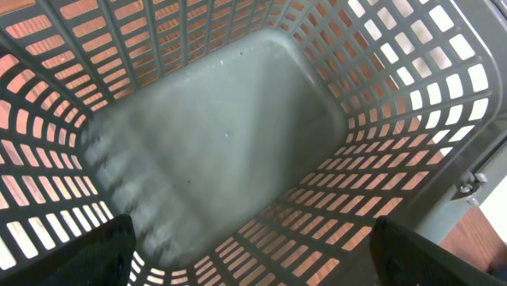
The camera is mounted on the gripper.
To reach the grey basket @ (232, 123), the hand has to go left.
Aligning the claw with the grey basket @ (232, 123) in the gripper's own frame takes 2.2 centimetres left and 8.0 centimetres down.
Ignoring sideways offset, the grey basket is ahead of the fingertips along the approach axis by 26.8 centimetres.
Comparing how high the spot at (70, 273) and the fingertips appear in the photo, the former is lower.
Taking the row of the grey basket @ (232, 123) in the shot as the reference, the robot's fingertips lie below it.
